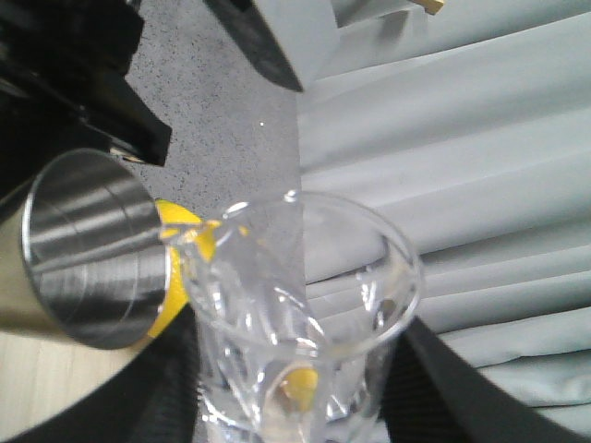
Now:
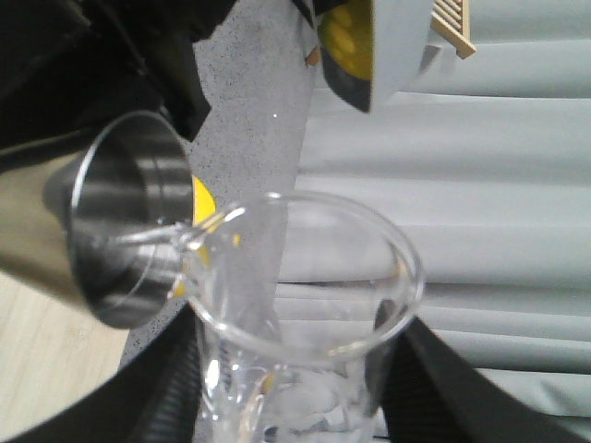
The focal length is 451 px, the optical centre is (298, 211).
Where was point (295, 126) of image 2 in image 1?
[286, 129]
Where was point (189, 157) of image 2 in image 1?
[182, 188]
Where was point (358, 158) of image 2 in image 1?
[356, 142]
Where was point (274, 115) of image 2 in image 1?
[261, 124]
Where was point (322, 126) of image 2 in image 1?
[313, 121]
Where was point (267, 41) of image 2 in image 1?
[234, 55]
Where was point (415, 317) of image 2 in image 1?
on the gripper
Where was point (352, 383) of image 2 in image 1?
moved
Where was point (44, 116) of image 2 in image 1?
moved
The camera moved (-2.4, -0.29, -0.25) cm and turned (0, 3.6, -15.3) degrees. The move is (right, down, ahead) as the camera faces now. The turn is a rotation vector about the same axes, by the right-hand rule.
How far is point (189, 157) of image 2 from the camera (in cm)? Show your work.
In image 1: (182, 188)
Lens distortion: small
With the camera's turn undone = (182, 188) rotated by (0, -3.6, 15.3) degrees = (162, 153)
Shift in x = 162 - 189 = -27 px
Pixels from centre = 162 - 298 = -136 px
Depth = (focal length * move right - pixels from centre * move ahead) / shift = (451 * (-2.4) - (-136) * (-0.25)) / (-27) = (-1082.4 - 34) / (-27) = -1116.4 / (-27) = 41.3 cm
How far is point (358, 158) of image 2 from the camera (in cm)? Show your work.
In image 1: (356, 142)
Lens distortion: small
With the camera's turn undone = (356, 142) rotated by (0, -3.6, 15.3) degrees = (344, 156)
Shift in x = 344 - 358 = -14 px
Pixels from centre = 344 - 298 = 46 px
Depth = (focal length * move right - pixels from centre * move ahead) / shift = (451 * (-2.4) - 46 * (-0.25)) / (-14) = (-1082.4 - (-11.5)) / (-14) = -1070.9 / (-14) = 76.5 cm
